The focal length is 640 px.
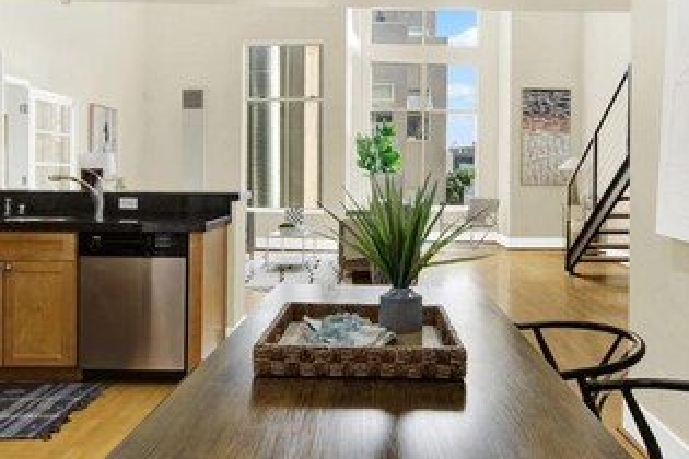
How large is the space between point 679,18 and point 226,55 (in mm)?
8144

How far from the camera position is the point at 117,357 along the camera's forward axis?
3867 millimetres

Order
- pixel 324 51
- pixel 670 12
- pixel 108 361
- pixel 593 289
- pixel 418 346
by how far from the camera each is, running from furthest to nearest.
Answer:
pixel 324 51 → pixel 593 289 → pixel 108 361 → pixel 670 12 → pixel 418 346

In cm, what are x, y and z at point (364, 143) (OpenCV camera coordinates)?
(32, -132, 947)

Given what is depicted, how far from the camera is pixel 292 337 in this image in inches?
62.9

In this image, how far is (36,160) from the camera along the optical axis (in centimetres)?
651

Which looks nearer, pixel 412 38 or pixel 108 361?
pixel 108 361

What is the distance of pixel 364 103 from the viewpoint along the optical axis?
1060cm

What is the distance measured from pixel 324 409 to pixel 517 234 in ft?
29.5

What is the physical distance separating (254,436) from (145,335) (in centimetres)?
292

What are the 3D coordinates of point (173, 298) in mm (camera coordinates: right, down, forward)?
(-977, 384, 3815)

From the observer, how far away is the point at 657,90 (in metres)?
2.79

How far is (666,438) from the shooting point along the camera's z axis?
108 inches

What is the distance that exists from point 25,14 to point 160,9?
11.4 ft

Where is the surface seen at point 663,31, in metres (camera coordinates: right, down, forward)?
(1.43, -0.89, 2.69)

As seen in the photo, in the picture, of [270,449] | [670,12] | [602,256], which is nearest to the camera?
[270,449]

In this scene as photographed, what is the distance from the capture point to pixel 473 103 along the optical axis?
10616 millimetres

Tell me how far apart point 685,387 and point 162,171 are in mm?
9329

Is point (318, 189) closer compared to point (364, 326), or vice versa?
point (364, 326)

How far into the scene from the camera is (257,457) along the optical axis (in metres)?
1.03

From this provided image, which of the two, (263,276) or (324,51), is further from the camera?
(324,51)

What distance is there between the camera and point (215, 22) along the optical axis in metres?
9.66

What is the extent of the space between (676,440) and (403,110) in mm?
8576
